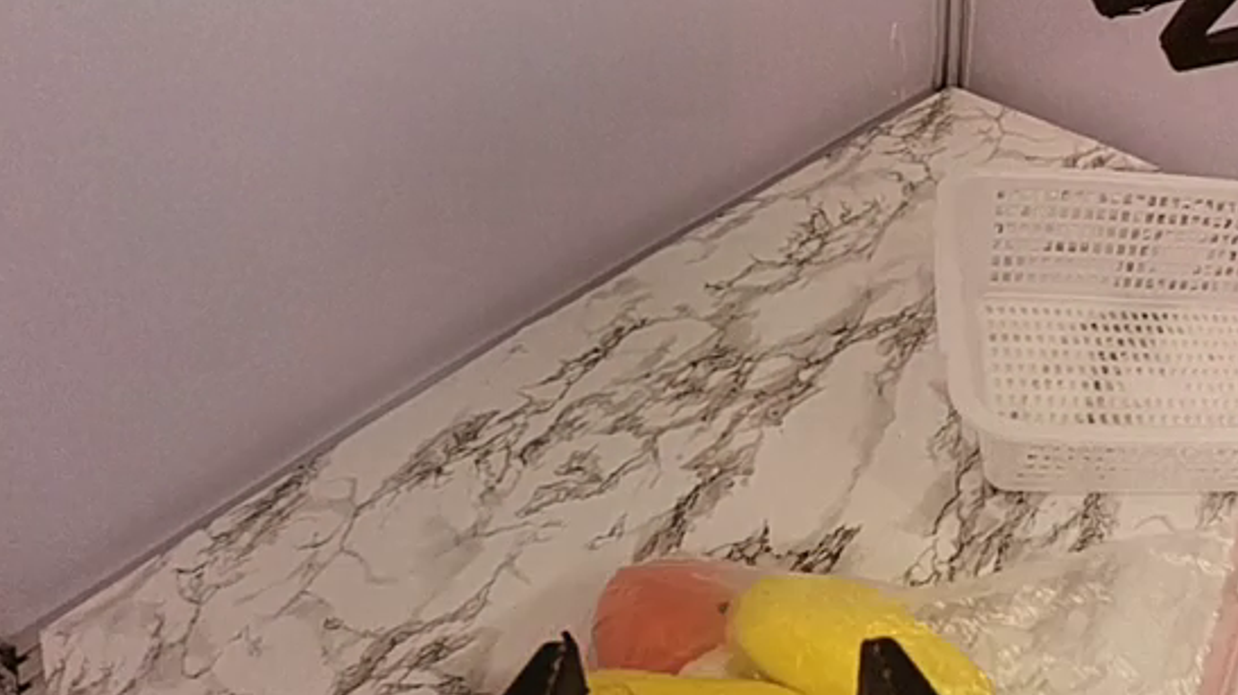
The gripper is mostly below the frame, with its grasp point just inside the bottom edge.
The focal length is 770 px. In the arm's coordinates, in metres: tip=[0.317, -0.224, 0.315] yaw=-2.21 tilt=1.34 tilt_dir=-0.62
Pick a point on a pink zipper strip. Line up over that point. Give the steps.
Pink zipper strip: at (1236, 619)
Going straight down, the gripper lands: below the image
Gap right in the image ≈ 0.281 m
Gap up in the image ≈ 0.109 m
Image right, in the arm's axes = (cos(yaw), sin(yaw)) = (cos(-2.21), sin(-2.21)) = (-0.597, -0.803)
Image up, in the arm's axes = (-sin(yaw), cos(yaw)) = (0.803, -0.597)
Move = gap right × image right + gap up × image up = 0.281 × (-0.597, -0.803) + 0.109 × (0.803, -0.597) = (-0.080, -0.291) m
Goal = tip + move = (0.317, -0.224) + (-0.080, -0.291) = (0.237, -0.515) m
Distance to move = √((-0.080)² + (-0.291)²) = 0.302 m
Lined up before the move (within 0.02 m)? 0.302 ≥ 0.02, so no
